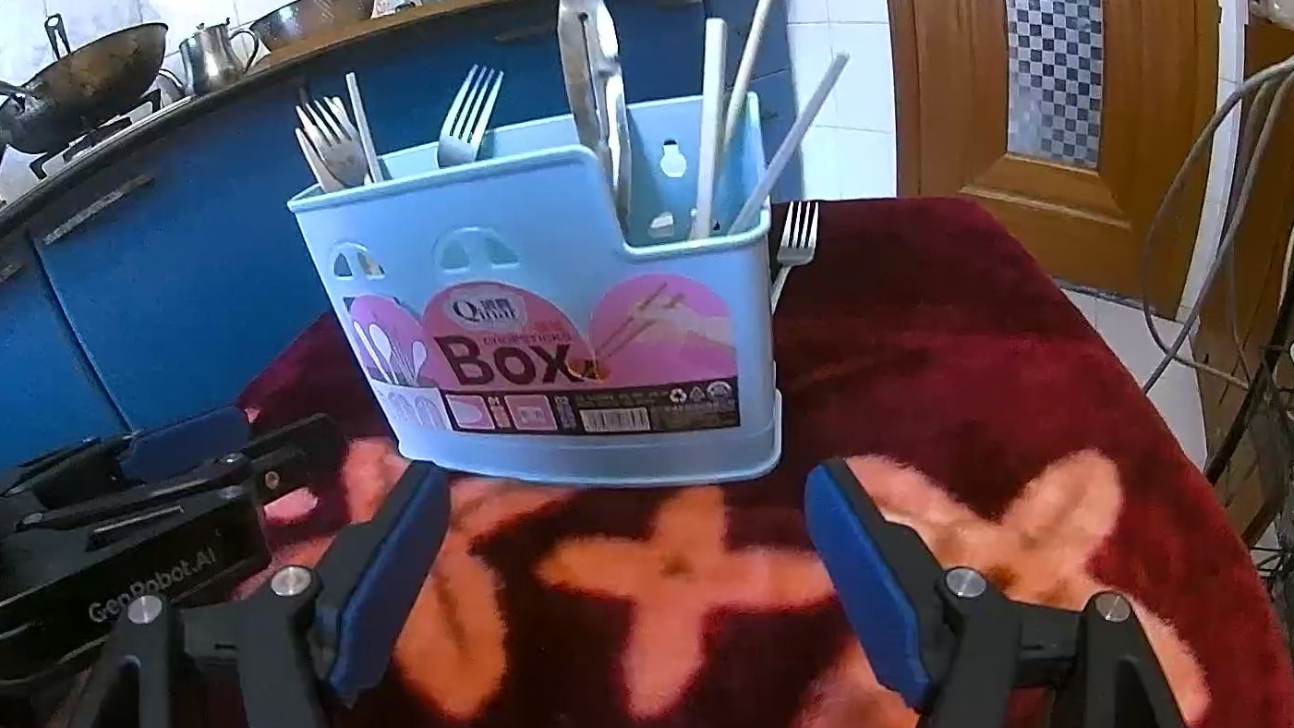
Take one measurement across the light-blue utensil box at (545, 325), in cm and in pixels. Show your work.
Real span ≈ 15.7 cm
Edge pixels: (515, 124), (569, 482)
Apparent span = √((569 − 515)² + (482 − 124)²) = 362 px
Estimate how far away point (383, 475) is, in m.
0.255
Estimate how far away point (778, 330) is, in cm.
31.4
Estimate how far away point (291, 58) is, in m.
0.524
